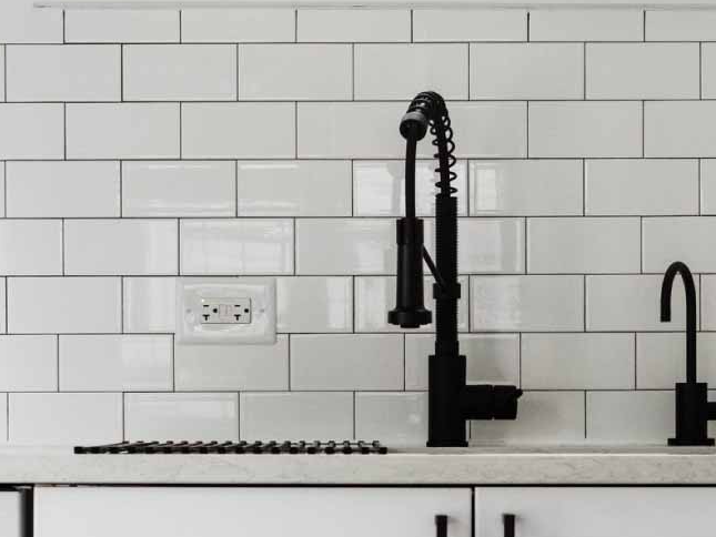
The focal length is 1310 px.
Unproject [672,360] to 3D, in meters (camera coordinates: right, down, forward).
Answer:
(0.52, 0.15, 2.13)

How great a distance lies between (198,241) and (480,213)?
469 millimetres

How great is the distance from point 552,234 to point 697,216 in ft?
0.80

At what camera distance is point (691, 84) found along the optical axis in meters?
2.13

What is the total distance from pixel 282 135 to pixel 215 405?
0.46m

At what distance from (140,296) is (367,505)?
750 mm

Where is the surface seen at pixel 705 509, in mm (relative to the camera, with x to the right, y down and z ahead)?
(424, 296, 1573)

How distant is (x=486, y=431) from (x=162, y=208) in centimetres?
65

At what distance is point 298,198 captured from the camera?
219cm

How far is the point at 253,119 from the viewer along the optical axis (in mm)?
2204

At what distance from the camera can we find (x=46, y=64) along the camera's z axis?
224cm

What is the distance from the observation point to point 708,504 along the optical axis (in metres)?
1.57

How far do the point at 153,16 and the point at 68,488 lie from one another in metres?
0.89

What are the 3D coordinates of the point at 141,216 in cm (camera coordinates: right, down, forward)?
(-35, -9, 222)

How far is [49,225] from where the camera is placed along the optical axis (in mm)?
2234

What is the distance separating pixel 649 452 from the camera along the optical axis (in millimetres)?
1687

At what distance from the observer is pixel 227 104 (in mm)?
2209

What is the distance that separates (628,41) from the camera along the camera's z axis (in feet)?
7.03
